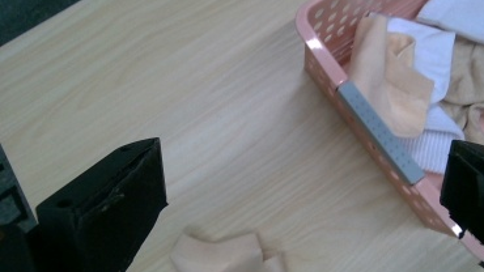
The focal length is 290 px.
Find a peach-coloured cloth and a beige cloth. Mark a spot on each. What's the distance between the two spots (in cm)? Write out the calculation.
Peach-coloured cloth: pixel (224, 266), depth ≈ 24.7 cm
Beige cloth: pixel (395, 89), depth ≈ 23.6 cm
Gap across the image ≈ 21.0 cm
Depth gap = 24.7 - 23.6 = 1.1 cm
Straight-line distance = √(gap across the image² + depth gap²) = √(21.0² + 1.1²) = 21.0 cm
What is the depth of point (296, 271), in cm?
24.6
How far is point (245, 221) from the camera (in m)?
0.26
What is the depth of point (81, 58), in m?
0.30
